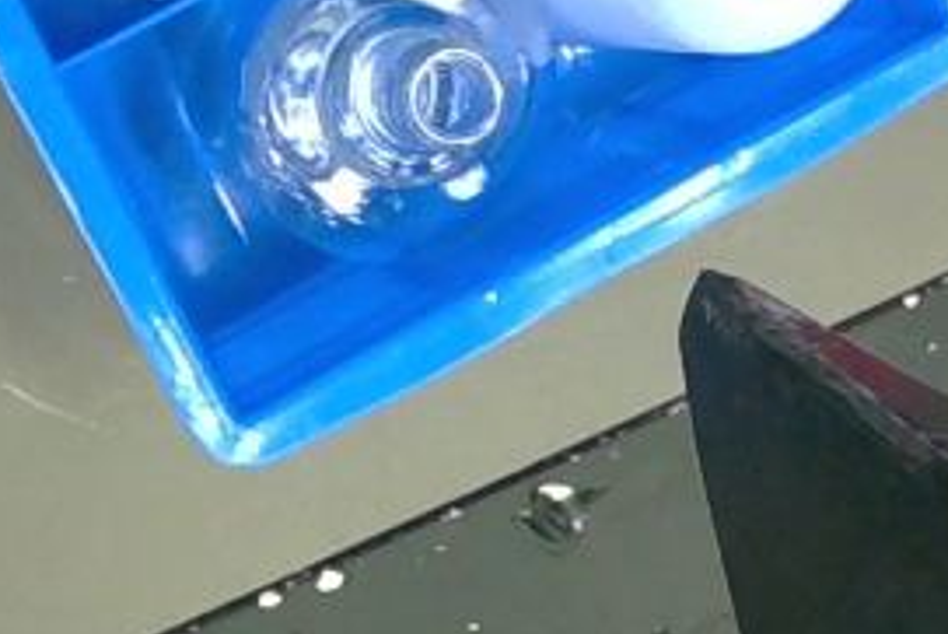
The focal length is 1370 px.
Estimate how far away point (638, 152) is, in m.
0.32
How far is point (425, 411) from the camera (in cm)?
37.6
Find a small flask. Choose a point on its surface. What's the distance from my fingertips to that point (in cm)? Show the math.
Where the fingertips would meet: pixel (285, 315), depth ~ 14.9 cm
Small flask: pixel (386, 82), depth ~ 29.4 cm
Ahead = object depth - fingertip depth = 29.4 - 14.9 = 14.5 cm
Right of the fingertips ~ 2.3 cm
Down from the fingertips ~ -3.1 cm
Straight-line distance = sqrt(ahead**2 + right**2 + down**2) = sqrt(14.5**2 + 2.3**2 + (-3.1)**2) = 15.0 cm
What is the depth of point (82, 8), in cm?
34.9
